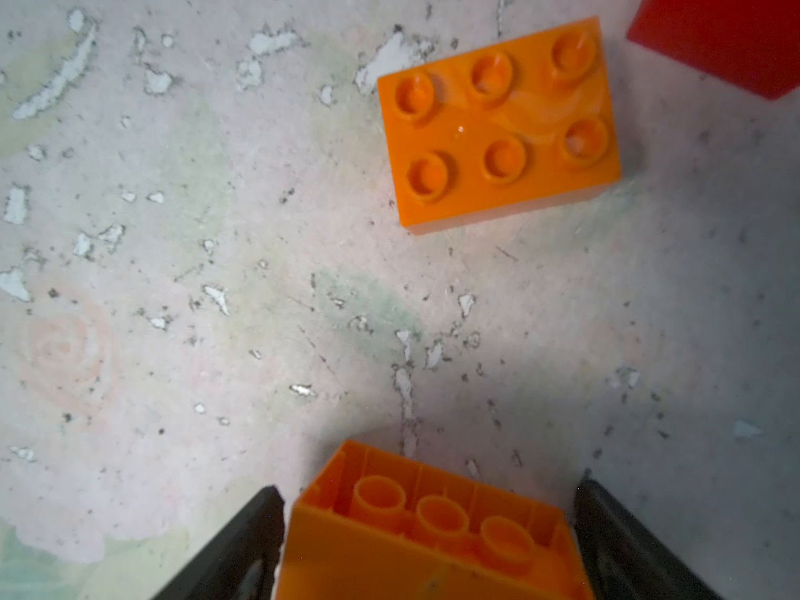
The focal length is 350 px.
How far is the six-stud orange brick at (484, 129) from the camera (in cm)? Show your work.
Physical size ≈ 4.7 cm
Endpoints: (389, 153), (610, 98)
Size in pixels = √((610 − 389)² + (153 − 98)²) = 228 px
Depth = focal length × physical size ÷ size in pixels = 350 × 4.7 ÷ 228 = 7.2 cm
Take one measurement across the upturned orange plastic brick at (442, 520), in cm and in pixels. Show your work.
Physical size ≈ 6.9 cm
Endpoints: (290, 520), (565, 520)
Size in pixels = 565 − 290 = 275 px
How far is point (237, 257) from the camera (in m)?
0.107
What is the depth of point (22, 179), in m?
0.116
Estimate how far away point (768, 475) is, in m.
0.089
